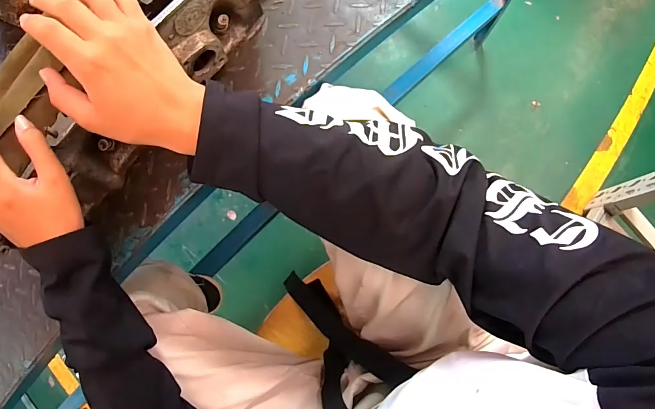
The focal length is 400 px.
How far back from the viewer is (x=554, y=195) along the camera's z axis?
1057 mm

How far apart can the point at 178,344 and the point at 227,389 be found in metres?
0.068

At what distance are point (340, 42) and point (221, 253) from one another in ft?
1.878

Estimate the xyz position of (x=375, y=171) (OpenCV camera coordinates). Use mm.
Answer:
(35, -24, 291)

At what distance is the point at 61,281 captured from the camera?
0.256 meters

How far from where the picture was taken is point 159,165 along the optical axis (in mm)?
416

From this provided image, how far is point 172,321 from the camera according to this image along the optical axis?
1.305 feet

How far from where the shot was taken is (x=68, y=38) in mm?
210

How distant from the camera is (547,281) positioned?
22.5 centimetres

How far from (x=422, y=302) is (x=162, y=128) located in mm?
296

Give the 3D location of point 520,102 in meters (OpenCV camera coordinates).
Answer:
(0.598, -0.309, 1.109)

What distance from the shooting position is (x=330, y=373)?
47.5cm

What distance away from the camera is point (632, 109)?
1.093 m

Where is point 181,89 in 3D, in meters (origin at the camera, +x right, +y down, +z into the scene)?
(-0.105, -0.077, 0.261)

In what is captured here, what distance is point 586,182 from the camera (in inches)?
42.23
